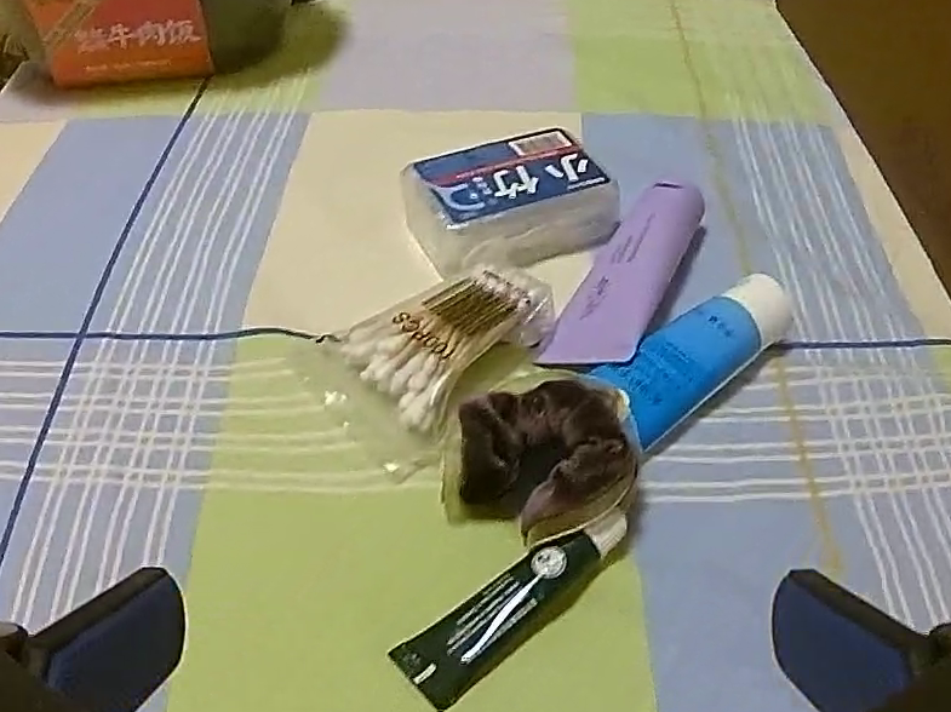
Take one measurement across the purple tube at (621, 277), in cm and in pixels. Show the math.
Physical span ≈ 3.2 cm
Edge pixels: (595, 261), (661, 301)
Apparent span = √((661 - 595)² + (301 - 261)²) = 77 px
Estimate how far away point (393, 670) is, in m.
0.258
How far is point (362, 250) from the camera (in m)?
0.394
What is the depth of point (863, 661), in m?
0.101
